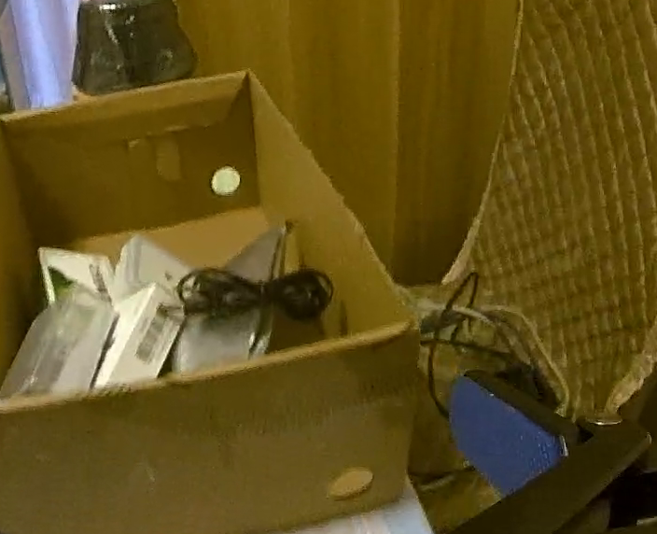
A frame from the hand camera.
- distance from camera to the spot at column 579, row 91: 78.6cm
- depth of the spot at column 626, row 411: 74.5cm
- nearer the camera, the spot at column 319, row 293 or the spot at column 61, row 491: the spot at column 61, row 491
